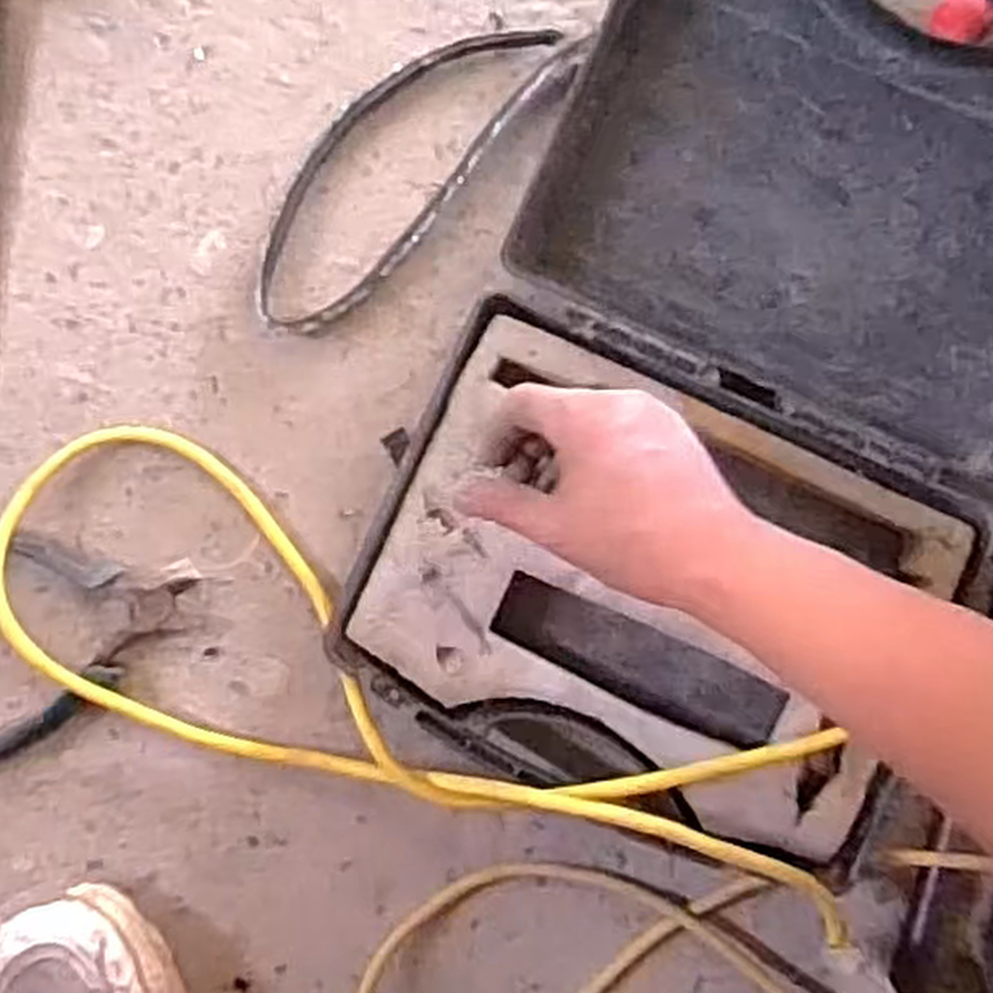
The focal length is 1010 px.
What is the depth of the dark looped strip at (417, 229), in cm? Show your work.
Endpoints: (544, 29), (268, 329)
True span ~ 22.7 cm
Span in pixels = sqrt((544 - 268)**2 + (329 - 29)**2) = 408 px
Depth = focal length * true span / span in pixels = 1010 * 22.7 / 408 = 56.2 cm
